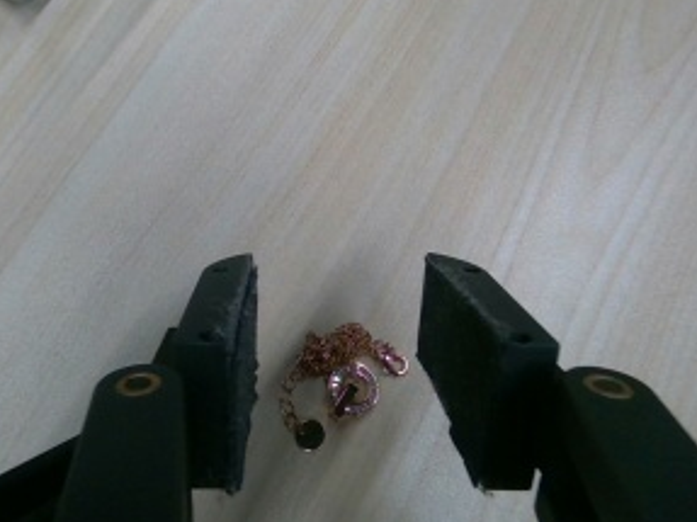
<question>depth of the pale wooden table at <508, 120>
[centimetres] Roughly is fine. Answer null if you can't see it.</question>
<answer>Approximately 15 cm.</answer>
<question>Does the camera see the point at <518, 472> from a shorter distance than the point at <414, 244>?</question>
<answer>Yes.</answer>
